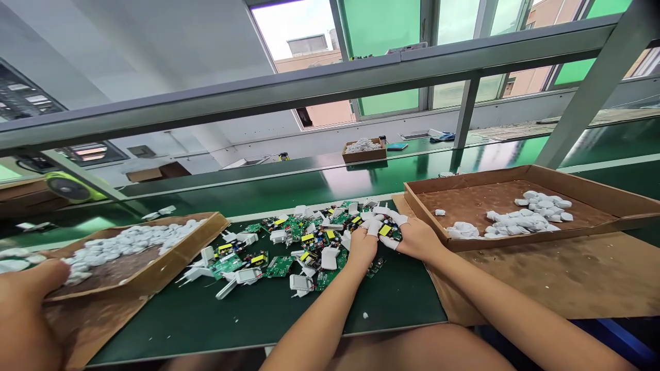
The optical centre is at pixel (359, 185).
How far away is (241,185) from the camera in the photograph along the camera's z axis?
2.249 m

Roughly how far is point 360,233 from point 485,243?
230 mm

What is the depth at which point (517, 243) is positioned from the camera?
1.022 feet

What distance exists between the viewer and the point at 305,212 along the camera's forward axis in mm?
467

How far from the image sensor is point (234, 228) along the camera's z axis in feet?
1.784

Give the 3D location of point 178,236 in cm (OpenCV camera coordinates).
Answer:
(-55.4, 20.6, 49.6)

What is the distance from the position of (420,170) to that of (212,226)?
10.034 feet

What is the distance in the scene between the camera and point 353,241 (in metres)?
0.275

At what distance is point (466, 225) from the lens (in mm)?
327

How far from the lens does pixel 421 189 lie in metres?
0.507

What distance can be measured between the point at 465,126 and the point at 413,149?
299 millimetres

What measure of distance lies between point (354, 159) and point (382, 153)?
0.552 ft

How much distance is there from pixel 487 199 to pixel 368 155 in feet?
2.038

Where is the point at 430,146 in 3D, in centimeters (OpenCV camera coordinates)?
(46.2, -33.3, 103.5)

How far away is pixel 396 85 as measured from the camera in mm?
557

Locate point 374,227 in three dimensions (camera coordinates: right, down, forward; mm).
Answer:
(29, 99, 290)

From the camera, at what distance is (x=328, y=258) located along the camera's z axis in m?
0.308

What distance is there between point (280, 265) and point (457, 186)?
554 millimetres
